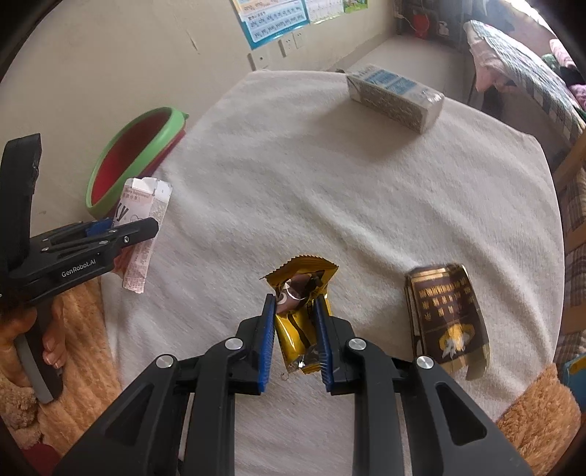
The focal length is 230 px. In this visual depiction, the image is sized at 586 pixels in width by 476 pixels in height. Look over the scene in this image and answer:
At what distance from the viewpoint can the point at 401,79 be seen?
0.611 feet

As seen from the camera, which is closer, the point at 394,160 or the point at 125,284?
the point at 125,284

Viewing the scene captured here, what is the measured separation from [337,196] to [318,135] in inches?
3.36

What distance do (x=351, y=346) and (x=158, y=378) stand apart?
0.068 m

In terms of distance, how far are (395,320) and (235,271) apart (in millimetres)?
134

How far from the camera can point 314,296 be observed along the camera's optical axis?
0.112 meters

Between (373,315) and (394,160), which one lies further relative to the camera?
(394,160)

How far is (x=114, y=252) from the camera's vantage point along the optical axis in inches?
4.74

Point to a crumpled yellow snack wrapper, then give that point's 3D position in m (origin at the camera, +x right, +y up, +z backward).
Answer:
[300, 278], at (0.004, -0.016, -0.116)

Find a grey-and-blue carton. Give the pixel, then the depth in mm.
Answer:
[395,96], 183 mm

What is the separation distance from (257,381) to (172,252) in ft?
0.621

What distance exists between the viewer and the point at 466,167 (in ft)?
0.571

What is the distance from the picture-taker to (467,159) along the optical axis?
0.579ft

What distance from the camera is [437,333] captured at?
0.114m

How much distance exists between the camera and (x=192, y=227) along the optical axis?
0.215 meters

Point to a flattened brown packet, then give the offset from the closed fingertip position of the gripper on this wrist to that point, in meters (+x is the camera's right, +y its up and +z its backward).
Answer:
(447, 315), offset (0.099, -0.008, 0.012)

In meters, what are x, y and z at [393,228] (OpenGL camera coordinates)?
(0.082, 0.015, -0.171)

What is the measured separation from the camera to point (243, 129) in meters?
0.258

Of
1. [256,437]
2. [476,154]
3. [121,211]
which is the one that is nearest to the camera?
[256,437]

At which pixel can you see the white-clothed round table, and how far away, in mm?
(293,176), 211 mm

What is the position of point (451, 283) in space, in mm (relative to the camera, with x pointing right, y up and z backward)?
(110, -26, -127)
